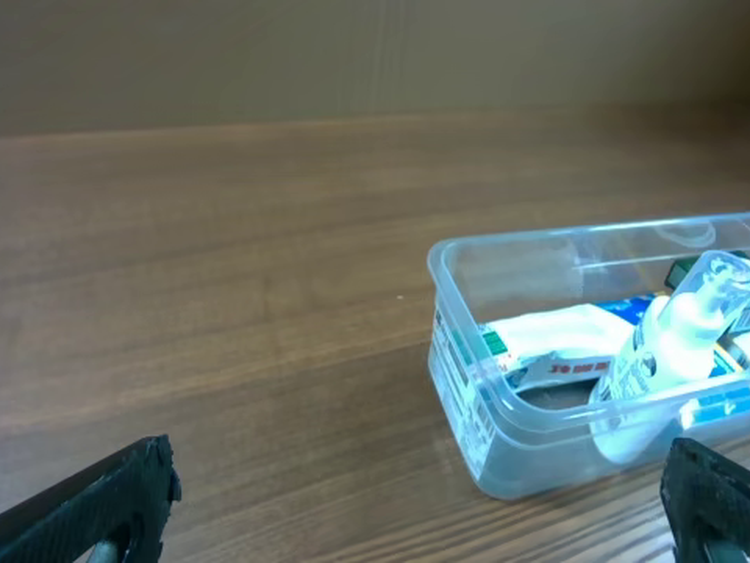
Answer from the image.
The along-axis distance from the fingertips to the white bottle at pixel (664, 358) works out to 146mm.
The off-center distance of the white bottle at pixel (664, 358) from the gripper centerline is 126mm to the right.
